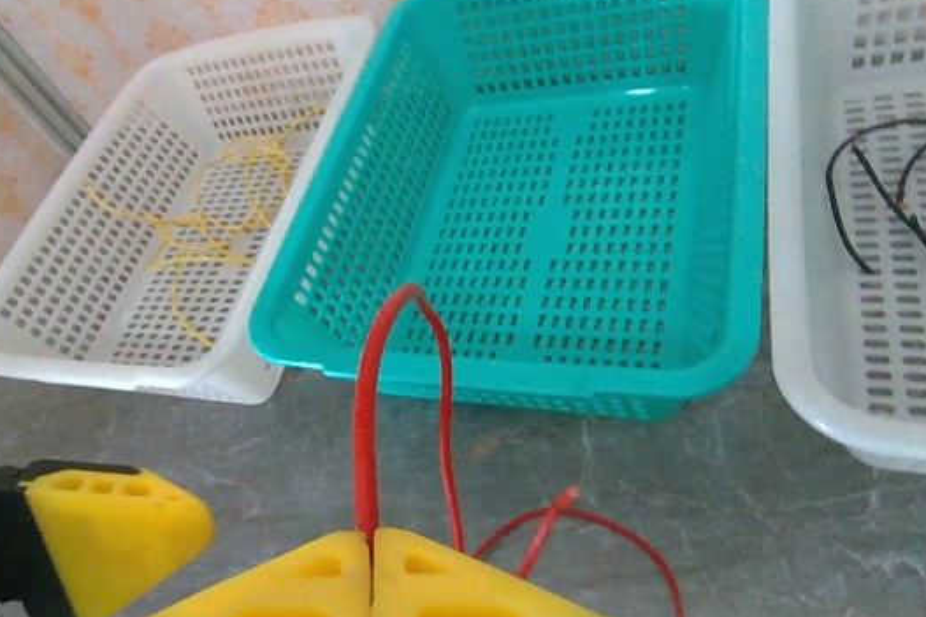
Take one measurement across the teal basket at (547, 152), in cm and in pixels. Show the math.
True size ≈ 26.1 cm
Edge pixels: (320, 163), (762, 177)
Size in pixels = √((762 − 320)² + (177 − 163)²) = 442 px
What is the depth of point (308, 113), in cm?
64.1
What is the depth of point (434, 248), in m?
0.521
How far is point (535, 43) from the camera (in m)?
0.540
